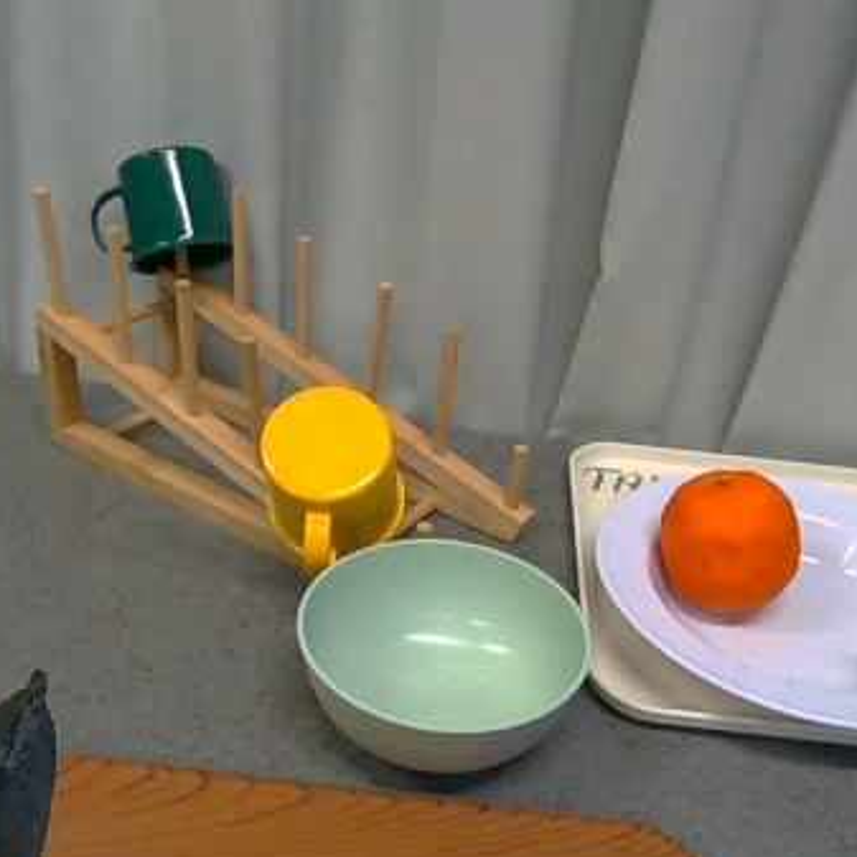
open gripper how much for the orange?
A. 73 mm
B. 42 mm
C. 24 mm
A.
What is the depth value of the cup rack located at (181, 308)?
A. 425 mm
B. 624 mm
B.
How far does the camera sit from the orange?
A. 1106 mm
B. 772 mm
C. 539 mm
D. 1584 mm
C.
Checking: how far is the plate from my camera right now?
A. 1014 mm
B. 564 mm
C. 1823 mm
B.
